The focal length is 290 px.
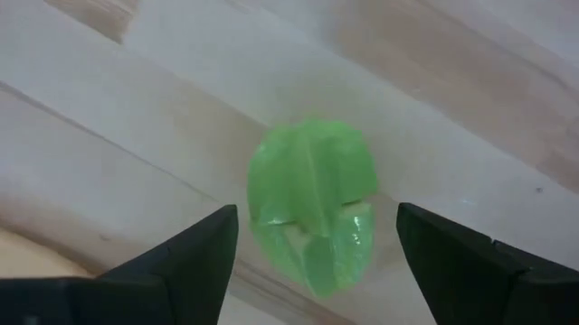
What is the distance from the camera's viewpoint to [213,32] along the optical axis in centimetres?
12.9

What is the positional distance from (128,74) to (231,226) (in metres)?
0.092

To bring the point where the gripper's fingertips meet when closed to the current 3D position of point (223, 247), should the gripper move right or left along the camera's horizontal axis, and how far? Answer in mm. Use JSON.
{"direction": "left", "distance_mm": 31}

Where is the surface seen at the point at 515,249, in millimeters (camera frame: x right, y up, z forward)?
(53, -20, 69)

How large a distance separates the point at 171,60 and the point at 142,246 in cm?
9.5

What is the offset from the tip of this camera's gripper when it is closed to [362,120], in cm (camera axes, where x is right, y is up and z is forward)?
(2.2, 3.8, 2.4)

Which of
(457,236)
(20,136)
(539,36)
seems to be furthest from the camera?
(20,136)

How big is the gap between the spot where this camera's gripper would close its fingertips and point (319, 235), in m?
0.009

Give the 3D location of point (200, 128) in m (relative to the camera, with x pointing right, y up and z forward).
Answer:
(-0.043, 0.017, 0.138)

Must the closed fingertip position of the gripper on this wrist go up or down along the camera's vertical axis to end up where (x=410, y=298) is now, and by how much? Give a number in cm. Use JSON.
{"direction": "down", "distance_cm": 5.1}

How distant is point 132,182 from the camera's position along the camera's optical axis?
0.146 metres

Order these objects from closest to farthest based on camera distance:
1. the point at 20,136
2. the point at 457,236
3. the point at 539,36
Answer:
the point at 457,236 → the point at 539,36 → the point at 20,136

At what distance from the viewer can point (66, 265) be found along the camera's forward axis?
14.2 cm

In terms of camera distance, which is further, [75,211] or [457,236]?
[75,211]

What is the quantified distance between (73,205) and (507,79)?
0.215m

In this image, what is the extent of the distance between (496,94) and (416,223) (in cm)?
7.9

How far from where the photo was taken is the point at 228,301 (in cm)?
15.6

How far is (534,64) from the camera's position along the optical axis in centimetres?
12.4

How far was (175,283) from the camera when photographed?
0.060m

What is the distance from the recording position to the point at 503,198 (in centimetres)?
13.6

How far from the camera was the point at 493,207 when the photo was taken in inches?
5.41

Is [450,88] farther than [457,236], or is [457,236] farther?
[450,88]

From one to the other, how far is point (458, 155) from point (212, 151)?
4.50 inches

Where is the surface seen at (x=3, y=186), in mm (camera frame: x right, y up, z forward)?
(-148, -12, 150)

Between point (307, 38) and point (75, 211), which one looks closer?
point (307, 38)

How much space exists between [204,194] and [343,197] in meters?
0.070

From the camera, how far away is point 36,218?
0.153 meters
